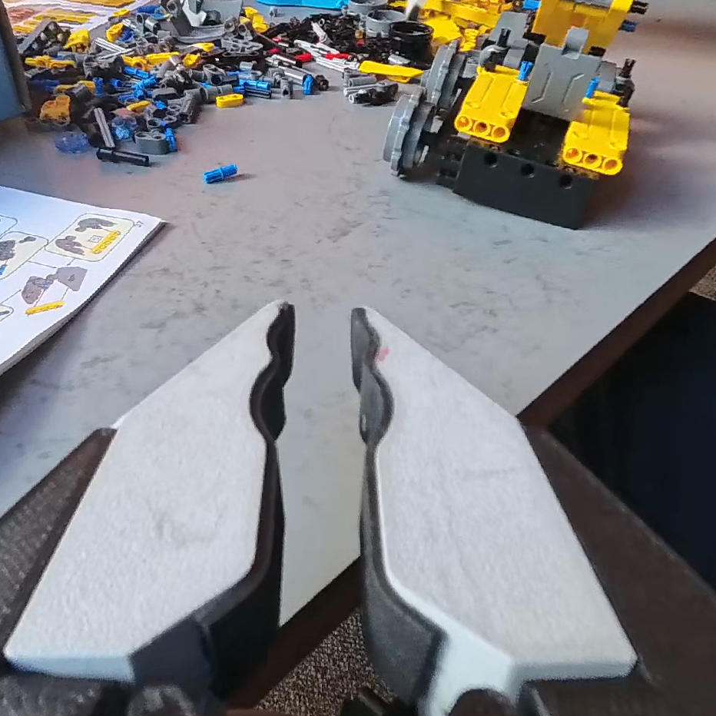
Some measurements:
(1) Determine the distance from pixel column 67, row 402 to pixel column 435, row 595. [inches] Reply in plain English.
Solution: Somewhere around 5.8 inches.
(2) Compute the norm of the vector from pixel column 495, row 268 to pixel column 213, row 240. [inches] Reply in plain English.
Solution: Straight line: 4.5 inches.
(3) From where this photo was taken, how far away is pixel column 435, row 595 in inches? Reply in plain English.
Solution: Approximately 2.8 inches.
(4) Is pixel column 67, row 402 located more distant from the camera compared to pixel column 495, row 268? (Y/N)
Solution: N
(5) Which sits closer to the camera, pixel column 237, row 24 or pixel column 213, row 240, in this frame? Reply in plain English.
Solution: Pixel column 213, row 240 is closer to the camera.
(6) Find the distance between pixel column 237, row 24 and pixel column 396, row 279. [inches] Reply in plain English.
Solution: That's roughly 11.2 inches.
